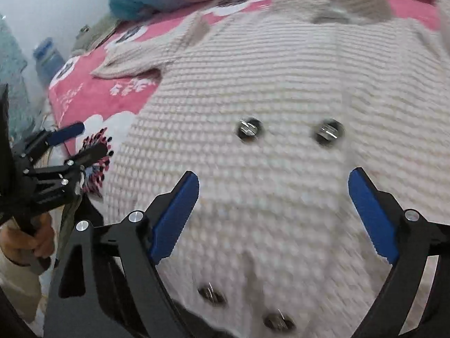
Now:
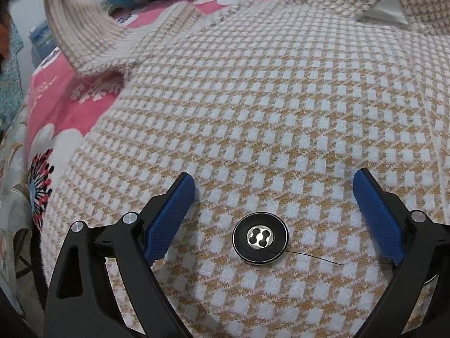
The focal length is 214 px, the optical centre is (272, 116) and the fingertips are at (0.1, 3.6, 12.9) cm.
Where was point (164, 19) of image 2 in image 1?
[178, 32]
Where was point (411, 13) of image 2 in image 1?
[352, 10]
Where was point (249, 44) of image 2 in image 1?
[240, 49]
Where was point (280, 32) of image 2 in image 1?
[260, 38]
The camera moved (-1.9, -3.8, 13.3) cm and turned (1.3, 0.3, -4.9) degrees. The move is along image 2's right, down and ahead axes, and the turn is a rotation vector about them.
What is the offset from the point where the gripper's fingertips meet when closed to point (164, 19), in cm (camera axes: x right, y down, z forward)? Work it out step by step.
Match in image 1: (178, 32)
Lens distortion: too large to triangulate
Estimated depth ~ 24.8 cm
Right of the camera ~ -15.1 cm
Down from the camera ~ -13.5 cm
From the fingertips = (right, down, depth) - fingertips = (-15.1, -13.5, 24.8) - (0.1, 3.6, 12.9) = (-15.2, -17.1, 11.9) cm
Between the fingers? no
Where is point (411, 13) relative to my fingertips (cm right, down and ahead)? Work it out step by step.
Match in image 1: (352, 10)
Lens distortion: too large to triangulate
Estimated depth ~ 20.7 cm
Right of the camera ~ 18.0 cm
Down from the camera ~ -13.3 cm
From the fingertips = (right, down, depth) - fingertips = (18.0, -13.3, 20.7) - (0.1, 3.6, 12.9) = (17.9, -16.9, 7.8) cm
Between the fingers? no
